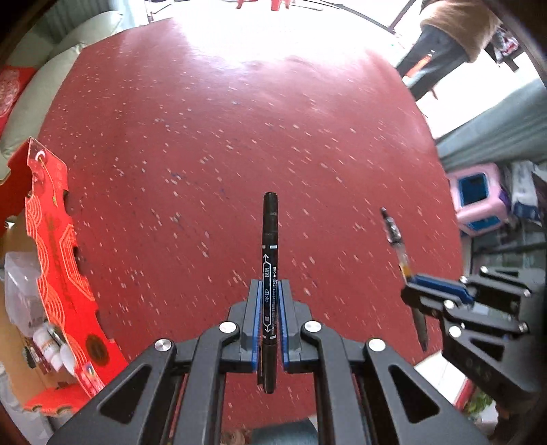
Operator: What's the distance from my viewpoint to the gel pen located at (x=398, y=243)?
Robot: about 6.2 inches
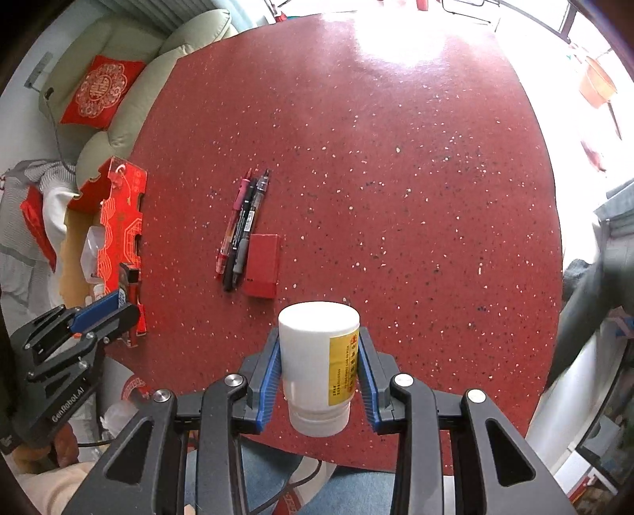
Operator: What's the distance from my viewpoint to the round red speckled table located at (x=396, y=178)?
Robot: about 9.4 inches
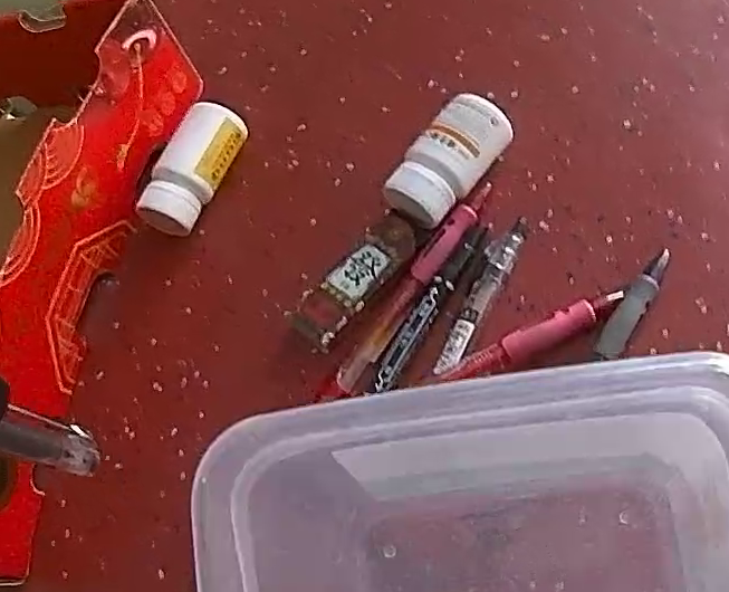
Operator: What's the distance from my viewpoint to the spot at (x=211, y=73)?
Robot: about 16.0 inches
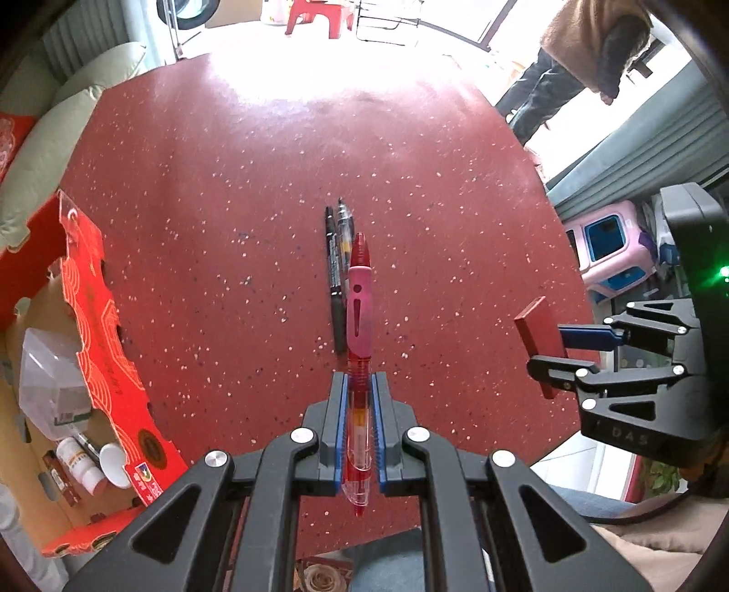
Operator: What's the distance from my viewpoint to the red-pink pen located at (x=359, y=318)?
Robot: about 4.7 inches
